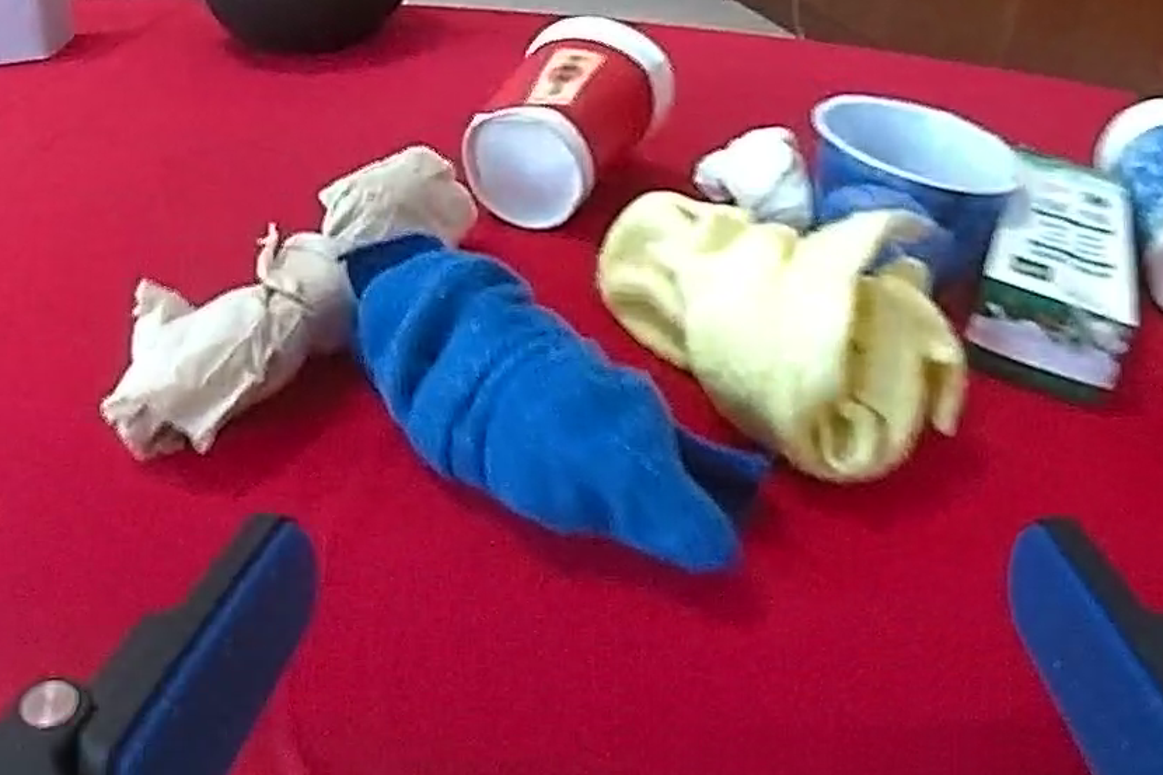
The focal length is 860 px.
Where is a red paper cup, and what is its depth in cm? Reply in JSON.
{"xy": [572, 118], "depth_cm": 31.9}
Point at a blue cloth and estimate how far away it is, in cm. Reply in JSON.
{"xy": [541, 398], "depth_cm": 19.5}
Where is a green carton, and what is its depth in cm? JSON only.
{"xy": [1060, 272], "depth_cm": 26.8}
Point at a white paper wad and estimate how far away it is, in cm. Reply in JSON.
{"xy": [758, 174], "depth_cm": 33.0}
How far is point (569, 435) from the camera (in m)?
0.190
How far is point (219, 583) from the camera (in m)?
0.085
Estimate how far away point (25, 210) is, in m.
0.318
